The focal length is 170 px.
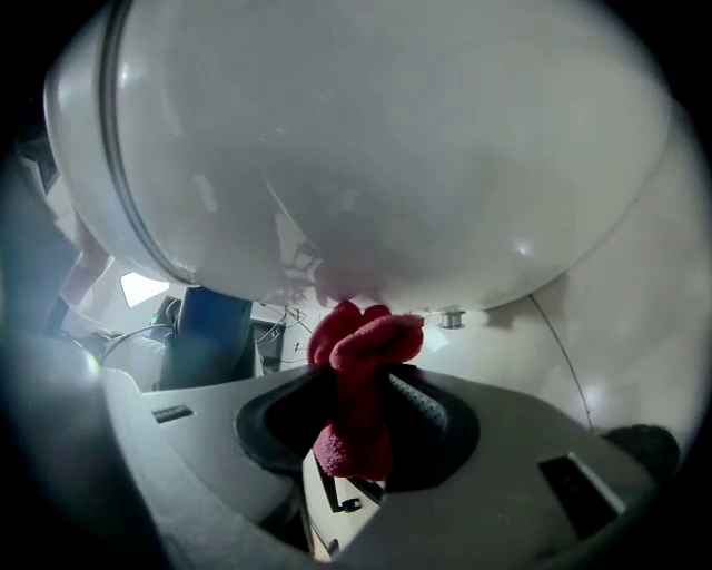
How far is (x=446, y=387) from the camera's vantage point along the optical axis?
0.198ft

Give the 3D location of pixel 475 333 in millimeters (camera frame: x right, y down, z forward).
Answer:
(219, 90, 261)

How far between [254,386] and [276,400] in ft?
0.046

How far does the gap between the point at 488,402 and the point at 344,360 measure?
7.7 centimetres

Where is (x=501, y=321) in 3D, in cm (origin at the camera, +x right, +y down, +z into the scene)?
(24.3, 6.2, 22.4)

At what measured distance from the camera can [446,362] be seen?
0.980 ft

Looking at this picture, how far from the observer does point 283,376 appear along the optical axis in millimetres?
74

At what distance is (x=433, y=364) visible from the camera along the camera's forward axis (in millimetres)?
325

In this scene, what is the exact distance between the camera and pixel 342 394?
3.75 inches

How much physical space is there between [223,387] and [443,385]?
0.095 meters

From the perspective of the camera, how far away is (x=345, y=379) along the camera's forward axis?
95mm

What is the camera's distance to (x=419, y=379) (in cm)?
7.2

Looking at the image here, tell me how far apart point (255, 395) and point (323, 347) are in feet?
0.202

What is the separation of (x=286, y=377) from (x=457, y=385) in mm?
80

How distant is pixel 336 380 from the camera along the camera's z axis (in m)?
0.095

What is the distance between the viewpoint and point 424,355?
1.160 feet

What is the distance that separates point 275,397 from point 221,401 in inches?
0.84

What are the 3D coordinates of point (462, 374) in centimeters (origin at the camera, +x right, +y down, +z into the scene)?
(20.0, 16.9, 26.0)
